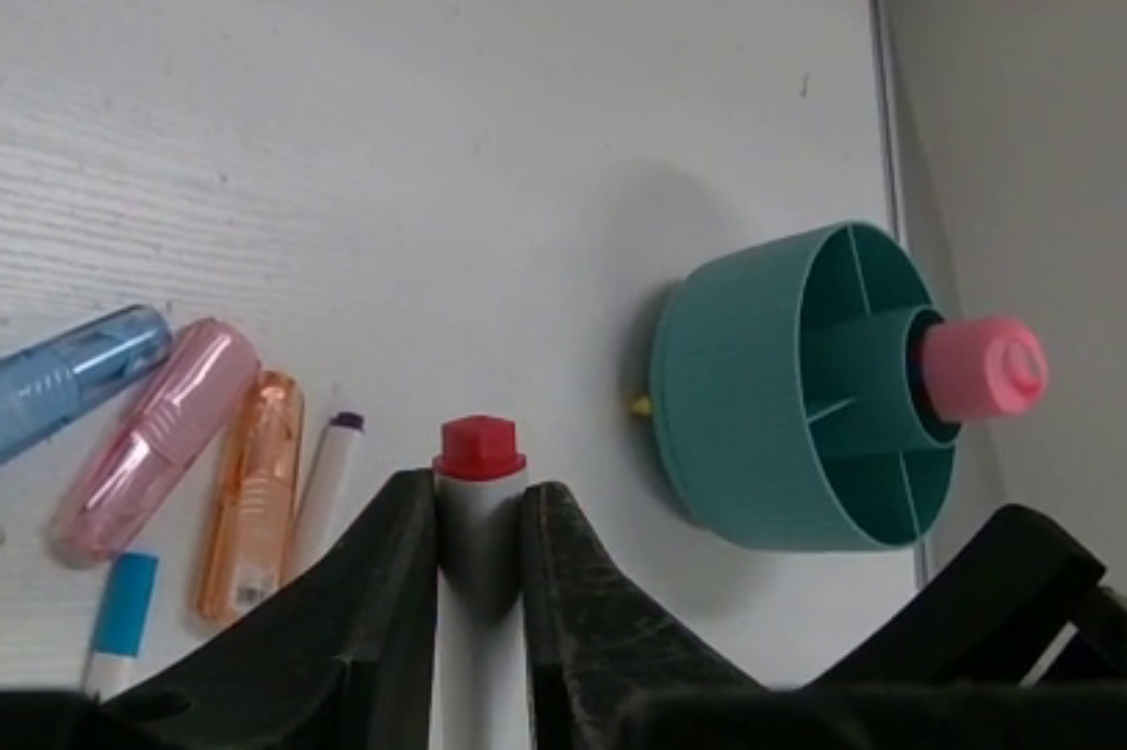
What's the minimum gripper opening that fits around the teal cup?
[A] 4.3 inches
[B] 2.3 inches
A
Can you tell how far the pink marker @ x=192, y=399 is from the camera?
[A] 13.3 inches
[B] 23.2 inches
A
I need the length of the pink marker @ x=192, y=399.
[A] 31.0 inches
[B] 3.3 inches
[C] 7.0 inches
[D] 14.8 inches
B
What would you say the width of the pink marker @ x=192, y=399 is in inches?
0.9 inches
